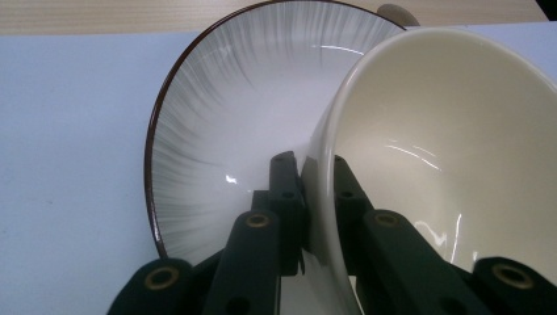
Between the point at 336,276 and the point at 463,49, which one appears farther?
the point at 463,49

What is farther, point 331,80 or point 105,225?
point 331,80

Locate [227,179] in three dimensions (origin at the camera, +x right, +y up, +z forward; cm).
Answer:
(-2.2, -0.9, 12.5)

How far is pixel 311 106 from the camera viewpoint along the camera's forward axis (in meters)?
0.153

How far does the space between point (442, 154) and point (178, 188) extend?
0.378 feet

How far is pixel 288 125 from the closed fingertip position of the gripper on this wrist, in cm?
4.0

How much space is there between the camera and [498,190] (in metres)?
0.112

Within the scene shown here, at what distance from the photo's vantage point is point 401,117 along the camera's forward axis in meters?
0.123

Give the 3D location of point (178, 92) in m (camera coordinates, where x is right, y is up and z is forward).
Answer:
(-0.038, 0.025, 0.108)

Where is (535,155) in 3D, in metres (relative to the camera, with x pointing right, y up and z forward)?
(0.092, 0.001, 0.102)

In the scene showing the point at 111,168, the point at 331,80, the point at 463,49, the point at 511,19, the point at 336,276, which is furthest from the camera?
the point at 511,19

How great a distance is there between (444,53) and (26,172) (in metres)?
0.159

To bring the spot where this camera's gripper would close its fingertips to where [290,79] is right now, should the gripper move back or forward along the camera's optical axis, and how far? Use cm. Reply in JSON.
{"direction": "forward", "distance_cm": 3.8}

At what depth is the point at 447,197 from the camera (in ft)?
0.415

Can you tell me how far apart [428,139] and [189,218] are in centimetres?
10.8

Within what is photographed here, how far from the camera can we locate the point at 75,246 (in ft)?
0.345

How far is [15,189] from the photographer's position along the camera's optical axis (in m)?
0.105

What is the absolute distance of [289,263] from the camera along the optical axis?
74 mm

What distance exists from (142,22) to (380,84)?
0.486 feet

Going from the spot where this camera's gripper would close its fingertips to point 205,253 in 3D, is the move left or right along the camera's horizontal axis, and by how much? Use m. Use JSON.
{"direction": "left", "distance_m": 0.037}

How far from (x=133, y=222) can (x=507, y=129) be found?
149 mm

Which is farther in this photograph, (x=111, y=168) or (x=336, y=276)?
(x=111, y=168)

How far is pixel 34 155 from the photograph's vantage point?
0.111 metres

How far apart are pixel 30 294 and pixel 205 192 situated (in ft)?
0.220

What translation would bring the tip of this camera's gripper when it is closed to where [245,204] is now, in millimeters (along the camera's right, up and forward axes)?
(-24, -13, 11)

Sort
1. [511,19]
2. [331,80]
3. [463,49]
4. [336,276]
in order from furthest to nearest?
[511,19] → [331,80] → [463,49] → [336,276]

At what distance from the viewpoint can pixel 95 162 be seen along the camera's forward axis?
0.383ft
